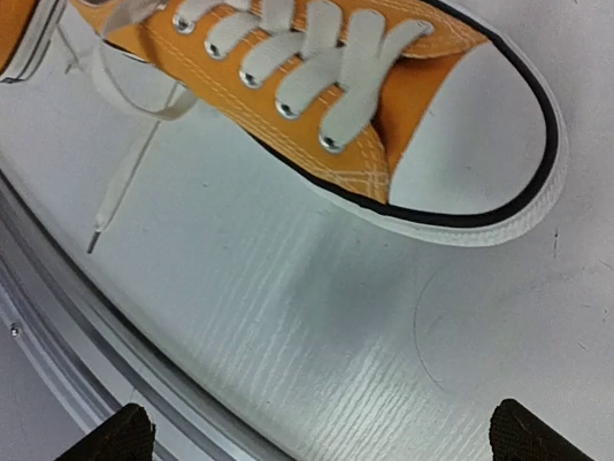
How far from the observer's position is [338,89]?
11.4 centimetres

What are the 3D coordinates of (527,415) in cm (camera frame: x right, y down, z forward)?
(5.2, 4.5, 7.8)

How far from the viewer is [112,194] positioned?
8.35 inches

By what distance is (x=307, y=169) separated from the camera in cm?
12.9

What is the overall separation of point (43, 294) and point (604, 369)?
0.312 meters

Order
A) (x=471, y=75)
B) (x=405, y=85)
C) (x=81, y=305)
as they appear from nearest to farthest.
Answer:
(x=405, y=85)
(x=471, y=75)
(x=81, y=305)

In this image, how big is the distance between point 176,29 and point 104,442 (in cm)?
12.7

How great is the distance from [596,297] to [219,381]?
0.172 metres

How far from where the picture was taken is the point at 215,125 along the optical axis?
183mm

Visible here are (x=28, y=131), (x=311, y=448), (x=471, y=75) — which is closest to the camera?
(x=471, y=75)

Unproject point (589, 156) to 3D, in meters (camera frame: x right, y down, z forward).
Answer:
(0.106, -0.028, 0.121)

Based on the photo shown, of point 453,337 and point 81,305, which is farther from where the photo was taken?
point 81,305

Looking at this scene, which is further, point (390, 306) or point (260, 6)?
point (390, 306)

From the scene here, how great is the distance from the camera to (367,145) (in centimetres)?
11.4

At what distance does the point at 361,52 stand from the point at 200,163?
0.103 metres

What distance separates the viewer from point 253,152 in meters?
0.175

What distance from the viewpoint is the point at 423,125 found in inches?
5.76

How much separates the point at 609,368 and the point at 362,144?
12.9cm

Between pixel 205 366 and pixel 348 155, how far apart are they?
130 mm

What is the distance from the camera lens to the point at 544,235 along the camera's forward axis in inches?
5.08

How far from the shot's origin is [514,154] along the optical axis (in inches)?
5.22

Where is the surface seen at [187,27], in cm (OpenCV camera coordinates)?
(-4.1, -6.9, 12.0)

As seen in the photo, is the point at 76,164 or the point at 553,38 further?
the point at 76,164
